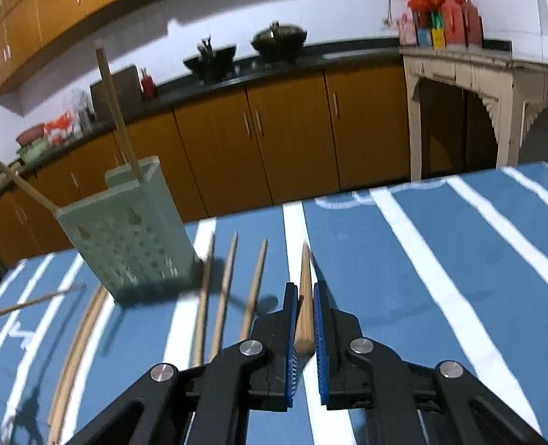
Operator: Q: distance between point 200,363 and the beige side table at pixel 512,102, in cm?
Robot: About 85.3 cm
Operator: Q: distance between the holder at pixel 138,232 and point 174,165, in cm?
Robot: About 129.6 cm
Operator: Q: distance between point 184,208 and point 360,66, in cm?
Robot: About 121.0 cm
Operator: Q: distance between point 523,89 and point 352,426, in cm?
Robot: About 83.6 cm
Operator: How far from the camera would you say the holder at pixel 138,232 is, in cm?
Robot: About 27.4 cm
